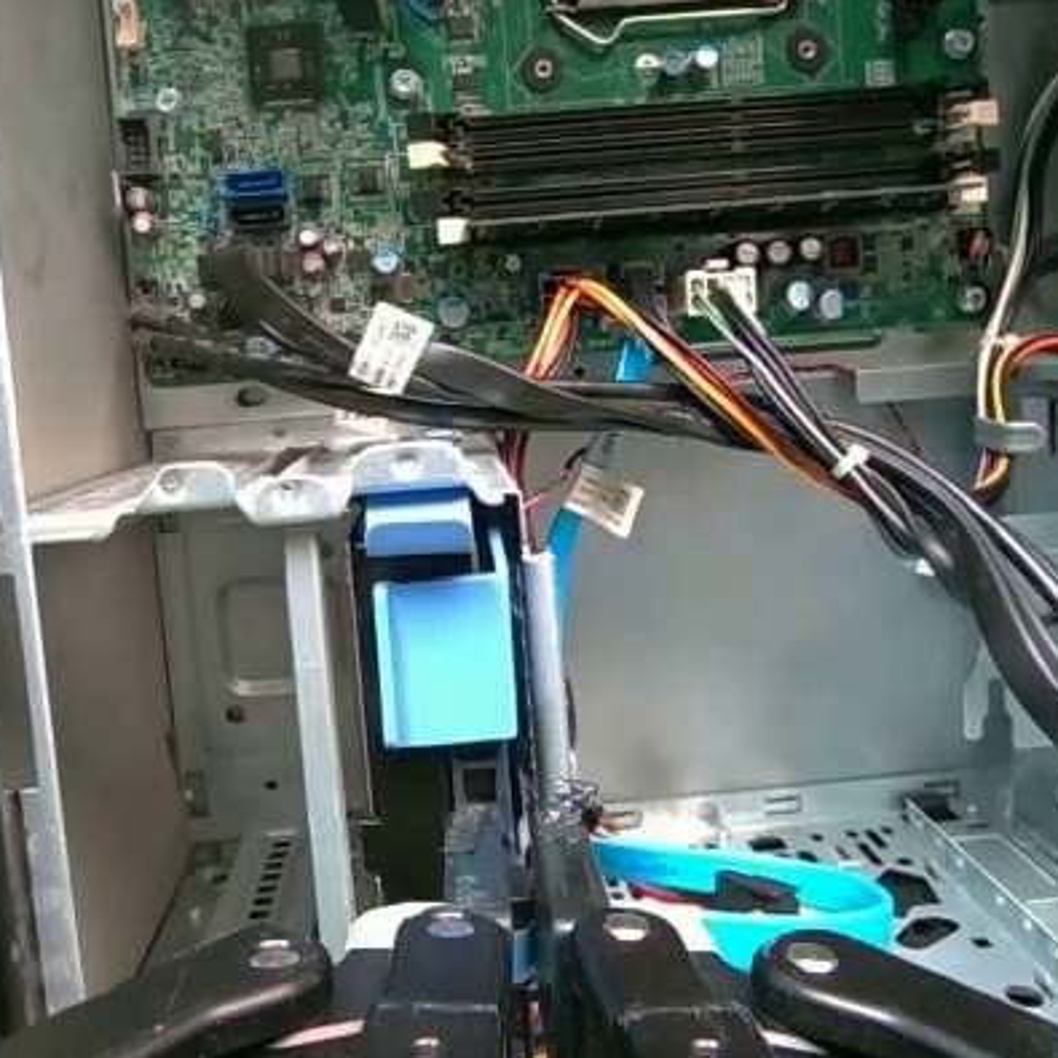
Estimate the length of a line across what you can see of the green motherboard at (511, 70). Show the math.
Physical span ≈ 24.3 cm
Edges: (113, 70), (978, 70)
Span in pixels = 978 − 113 = 865 px
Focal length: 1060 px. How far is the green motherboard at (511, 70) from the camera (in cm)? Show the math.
Depth = focal length × physical span / span in pixels = 1060 × 24.3 / 865 = 29.8 cm
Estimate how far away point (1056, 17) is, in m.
0.307
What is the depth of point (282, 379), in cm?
24.5
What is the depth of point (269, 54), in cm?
29.2
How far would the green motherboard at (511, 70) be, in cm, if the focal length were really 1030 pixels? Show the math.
Depth = focal length × physical span / span in pixels = 1030 × 24.3 / 865 = 28.9 cm
